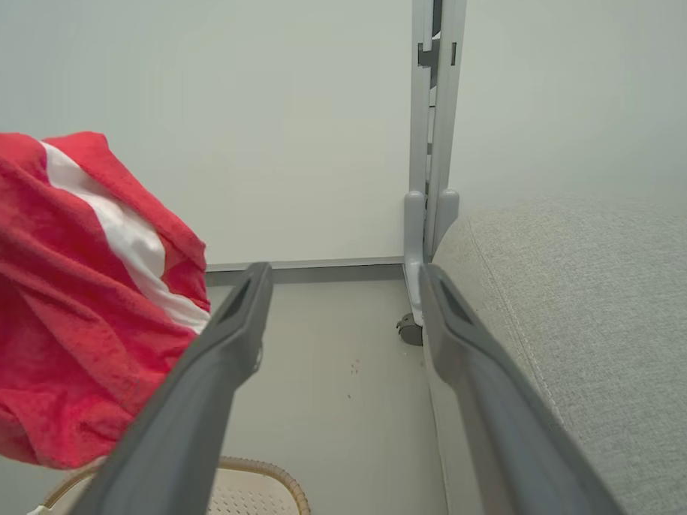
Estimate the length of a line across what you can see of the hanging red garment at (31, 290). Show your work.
True span ≈ 16.7 cm
Edge pixels: (31, 137), (31, 463)
Span in the image = 463 - 137 = 326 px
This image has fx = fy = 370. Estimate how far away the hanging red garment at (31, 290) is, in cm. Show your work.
Depth = focal length * true span / span in the image = 370 * 16.7 / 326 = 19.0 cm
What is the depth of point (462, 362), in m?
0.08
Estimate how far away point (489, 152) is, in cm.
69.4
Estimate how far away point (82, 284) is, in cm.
18.8
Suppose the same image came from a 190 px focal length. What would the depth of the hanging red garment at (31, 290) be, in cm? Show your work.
Depth = focal length * true span / span in the image = 190 * 16.7 / 326 = 9.7 cm
